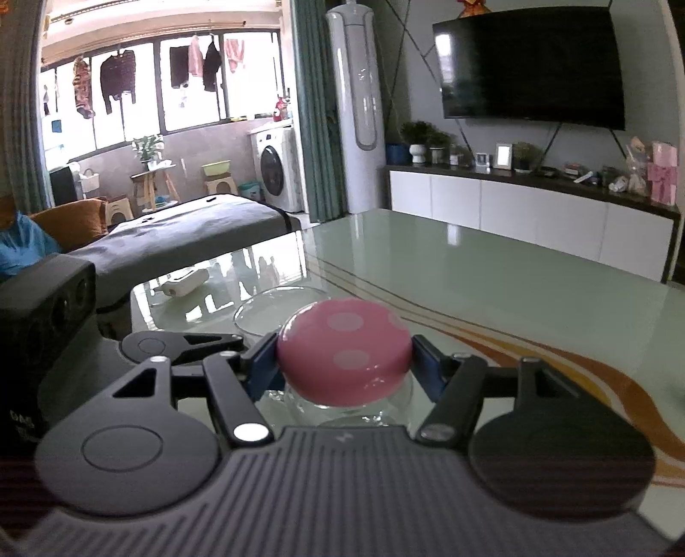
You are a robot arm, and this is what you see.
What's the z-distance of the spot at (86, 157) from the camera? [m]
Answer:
2.234
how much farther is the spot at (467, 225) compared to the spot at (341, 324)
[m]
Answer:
1.719
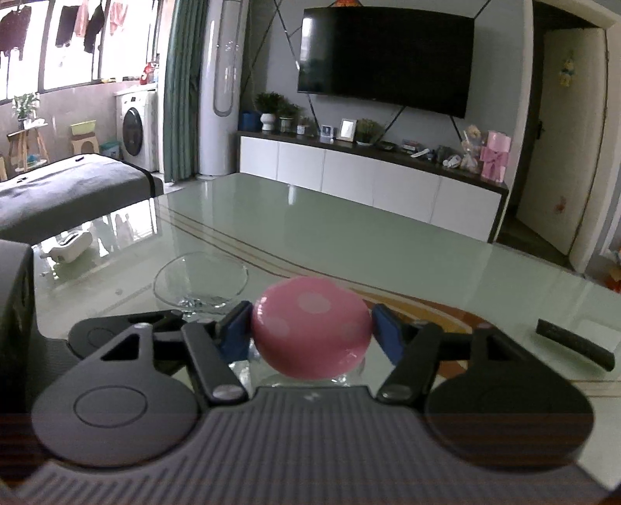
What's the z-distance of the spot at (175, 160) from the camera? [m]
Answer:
2.294
